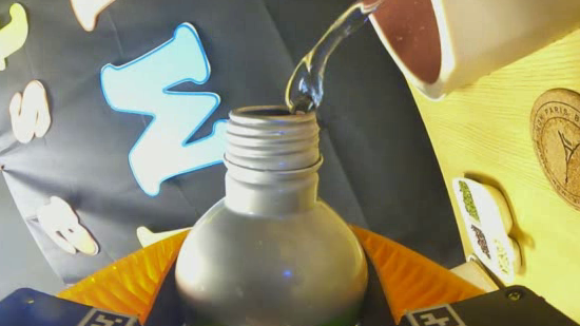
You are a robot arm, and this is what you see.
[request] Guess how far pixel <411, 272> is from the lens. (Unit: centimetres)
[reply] 11.0 centimetres
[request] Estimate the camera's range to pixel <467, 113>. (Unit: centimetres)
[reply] 30.0 centimetres
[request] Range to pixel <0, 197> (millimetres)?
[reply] 984 millimetres
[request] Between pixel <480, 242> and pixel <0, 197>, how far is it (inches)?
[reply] 57.4 inches
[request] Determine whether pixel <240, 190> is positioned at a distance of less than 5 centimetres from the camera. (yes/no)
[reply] no
